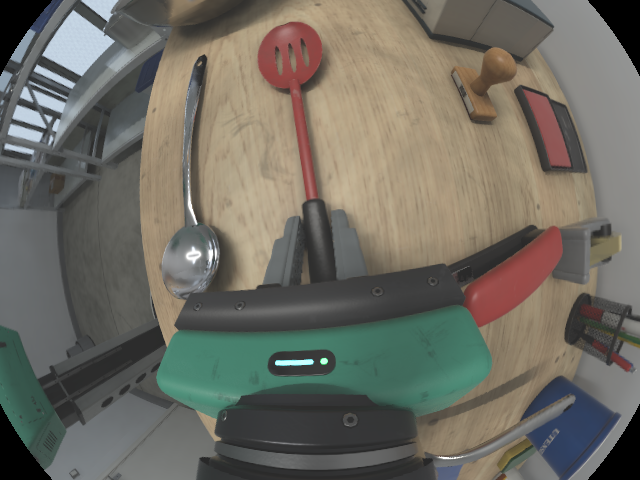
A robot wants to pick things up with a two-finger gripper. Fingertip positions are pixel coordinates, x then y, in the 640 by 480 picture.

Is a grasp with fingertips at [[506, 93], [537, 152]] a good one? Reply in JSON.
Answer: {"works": false, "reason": "misses"}

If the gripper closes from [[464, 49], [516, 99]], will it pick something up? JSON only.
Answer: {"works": true}

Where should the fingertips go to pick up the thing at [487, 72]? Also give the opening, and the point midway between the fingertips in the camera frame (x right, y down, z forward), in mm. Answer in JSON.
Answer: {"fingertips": [[463, 55], [515, 91]], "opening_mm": 58, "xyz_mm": [149, -146, 106]}

